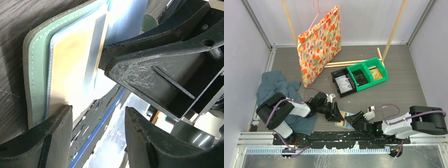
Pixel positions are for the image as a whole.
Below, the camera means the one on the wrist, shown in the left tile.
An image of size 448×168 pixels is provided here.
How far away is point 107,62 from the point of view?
0.161 m

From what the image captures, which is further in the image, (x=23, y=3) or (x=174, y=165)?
(x=23, y=3)

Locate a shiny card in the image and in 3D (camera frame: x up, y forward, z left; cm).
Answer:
(71, 68), at (1.0, 12.6, 2.4)

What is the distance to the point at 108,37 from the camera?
0.154 meters

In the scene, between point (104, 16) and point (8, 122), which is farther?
point (104, 16)

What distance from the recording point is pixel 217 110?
0.234 metres

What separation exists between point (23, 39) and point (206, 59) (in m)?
0.141

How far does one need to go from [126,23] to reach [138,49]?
0.024 m

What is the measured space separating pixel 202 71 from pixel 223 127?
98 millimetres

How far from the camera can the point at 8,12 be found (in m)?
0.077

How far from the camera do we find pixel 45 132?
0.303ft

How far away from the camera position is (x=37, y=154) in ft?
0.224

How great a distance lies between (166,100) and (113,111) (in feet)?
0.418

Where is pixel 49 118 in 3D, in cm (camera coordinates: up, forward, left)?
(-1.9, 11.2, 3.3)

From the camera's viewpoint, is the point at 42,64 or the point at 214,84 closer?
the point at 42,64

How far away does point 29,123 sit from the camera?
11.6 centimetres

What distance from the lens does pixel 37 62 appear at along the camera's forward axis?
94mm

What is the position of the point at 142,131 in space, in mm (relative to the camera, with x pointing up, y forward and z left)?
(-21, 95, -13)
